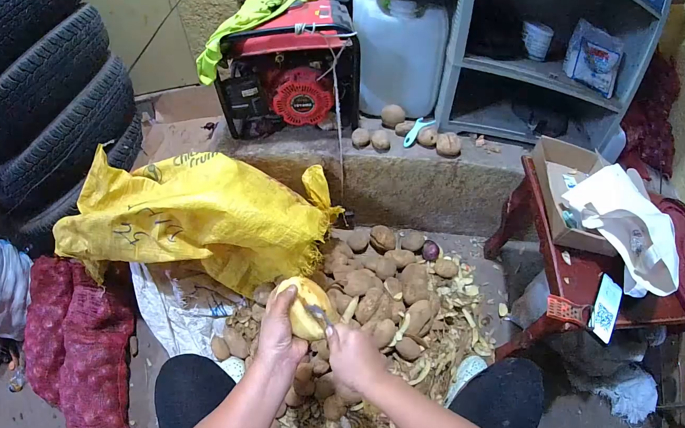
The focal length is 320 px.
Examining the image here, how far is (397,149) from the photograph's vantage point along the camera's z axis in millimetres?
854

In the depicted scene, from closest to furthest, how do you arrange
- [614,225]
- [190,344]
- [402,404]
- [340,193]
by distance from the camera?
[402,404] < [614,225] < [190,344] < [340,193]

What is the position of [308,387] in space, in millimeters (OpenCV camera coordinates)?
(-78, 413, 694)

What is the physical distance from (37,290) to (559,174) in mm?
1679

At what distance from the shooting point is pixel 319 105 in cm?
82.4

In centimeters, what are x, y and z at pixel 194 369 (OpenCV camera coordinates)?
(-22.9, 23.6, 41.9)

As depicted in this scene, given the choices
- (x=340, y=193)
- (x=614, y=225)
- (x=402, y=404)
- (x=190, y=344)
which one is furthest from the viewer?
(x=340, y=193)

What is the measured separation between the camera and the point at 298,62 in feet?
2.482

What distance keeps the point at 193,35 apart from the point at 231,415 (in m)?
1.251

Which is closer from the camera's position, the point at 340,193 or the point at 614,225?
the point at 614,225

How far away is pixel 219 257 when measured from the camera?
31.76 inches

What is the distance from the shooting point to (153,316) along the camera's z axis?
710 millimetres

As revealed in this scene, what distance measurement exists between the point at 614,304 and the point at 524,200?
1.193 feet

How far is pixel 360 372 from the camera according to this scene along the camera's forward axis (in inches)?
14.11

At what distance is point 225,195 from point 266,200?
9.2 centimetres

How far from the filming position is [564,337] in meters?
0.743

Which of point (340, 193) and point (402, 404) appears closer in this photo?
point (402, 404)

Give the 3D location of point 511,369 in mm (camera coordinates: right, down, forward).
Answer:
(249, 213, 380)

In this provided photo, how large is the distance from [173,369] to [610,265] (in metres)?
0.862

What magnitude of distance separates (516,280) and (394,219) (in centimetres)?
47.0

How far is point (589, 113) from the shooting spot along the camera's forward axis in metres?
0.868

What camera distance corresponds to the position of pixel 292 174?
0.914 meters
